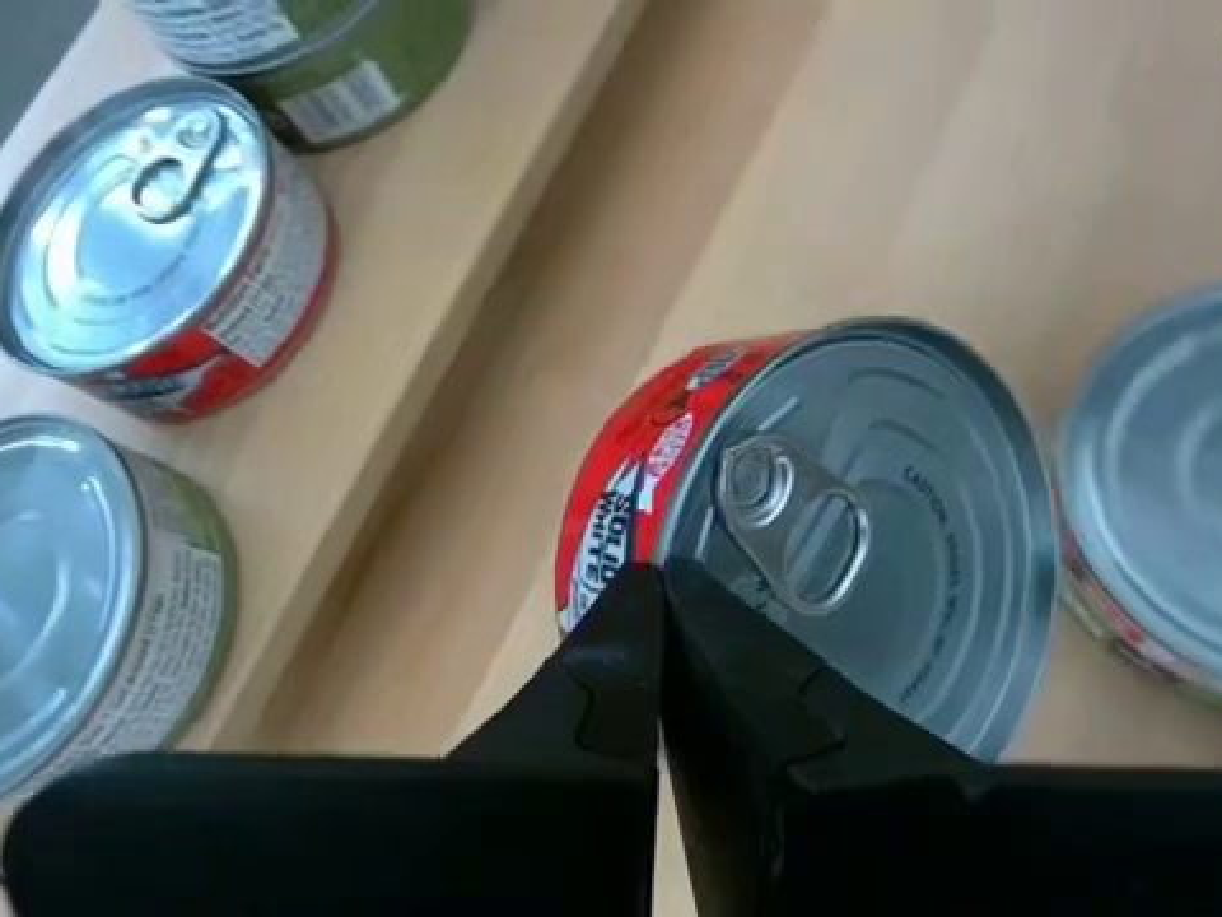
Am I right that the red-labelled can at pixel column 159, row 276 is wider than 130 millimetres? no
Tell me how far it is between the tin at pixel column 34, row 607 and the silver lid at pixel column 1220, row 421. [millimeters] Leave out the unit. 244
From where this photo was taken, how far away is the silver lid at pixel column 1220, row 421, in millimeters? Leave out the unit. 163
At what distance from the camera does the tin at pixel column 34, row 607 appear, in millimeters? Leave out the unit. 169
